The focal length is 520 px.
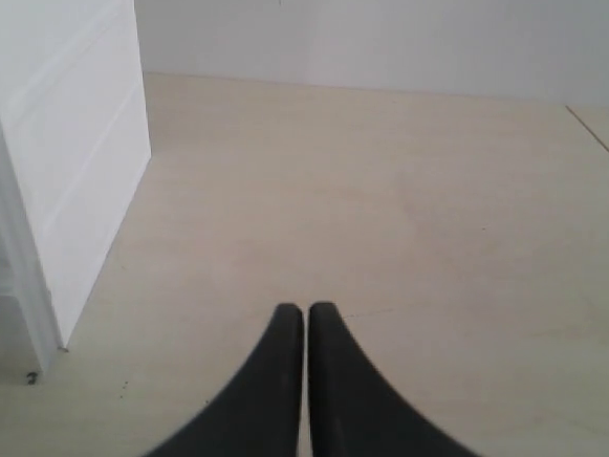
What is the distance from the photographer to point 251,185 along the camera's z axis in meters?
0.48

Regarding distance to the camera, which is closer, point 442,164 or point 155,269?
point 155,269

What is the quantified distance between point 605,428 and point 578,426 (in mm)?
16

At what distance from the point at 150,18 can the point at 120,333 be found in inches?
16.78

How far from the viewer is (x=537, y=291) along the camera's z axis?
39.1 cm

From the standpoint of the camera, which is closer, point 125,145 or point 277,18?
point 125,145

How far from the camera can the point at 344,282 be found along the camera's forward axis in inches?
15.08

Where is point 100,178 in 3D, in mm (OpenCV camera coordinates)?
(-142, -35, 363)

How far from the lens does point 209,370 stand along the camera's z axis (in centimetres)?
31.6

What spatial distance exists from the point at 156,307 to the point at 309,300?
0.339ft

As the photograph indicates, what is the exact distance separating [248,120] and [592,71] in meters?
0.44

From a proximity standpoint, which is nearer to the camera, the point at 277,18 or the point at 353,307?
the point at 353,307

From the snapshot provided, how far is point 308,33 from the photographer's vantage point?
0.62 meters

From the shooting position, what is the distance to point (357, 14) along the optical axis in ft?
1.98

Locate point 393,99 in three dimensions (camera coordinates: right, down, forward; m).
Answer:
(0.115, -0.167, 0.656)

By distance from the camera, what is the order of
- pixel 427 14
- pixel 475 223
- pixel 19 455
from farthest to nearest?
pixel 427 14 → pixel 475 223 → pixel 19 455

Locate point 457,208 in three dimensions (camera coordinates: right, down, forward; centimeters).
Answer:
(14.0, -1.9, 47.1)

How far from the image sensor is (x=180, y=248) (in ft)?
1.31

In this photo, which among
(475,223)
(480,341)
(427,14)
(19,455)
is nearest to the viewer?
(19,455)

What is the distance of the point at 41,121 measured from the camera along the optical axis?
0.27 metres

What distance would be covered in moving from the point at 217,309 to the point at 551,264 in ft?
0.87

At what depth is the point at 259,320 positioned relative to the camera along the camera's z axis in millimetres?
349

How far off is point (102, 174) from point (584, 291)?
14.40 inches
